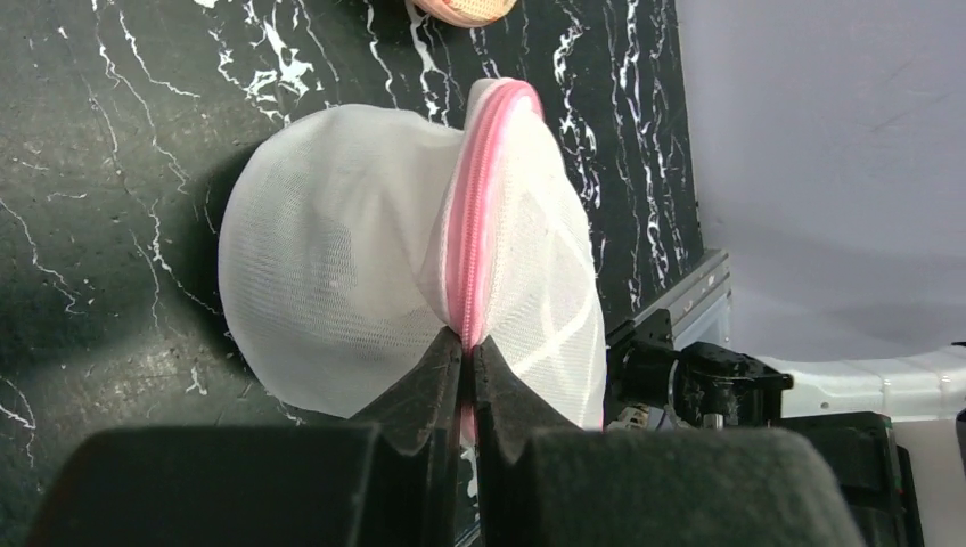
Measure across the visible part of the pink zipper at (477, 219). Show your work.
Real size ≈ 7.0 cm
Edges: (451, 321), (515, 81)
Size in pixels = sqrt((515 - 451)^2 + (321 - 81)^2) = 248 px
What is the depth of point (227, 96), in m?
0.25
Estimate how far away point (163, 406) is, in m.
0.24
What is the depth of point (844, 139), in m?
0.55
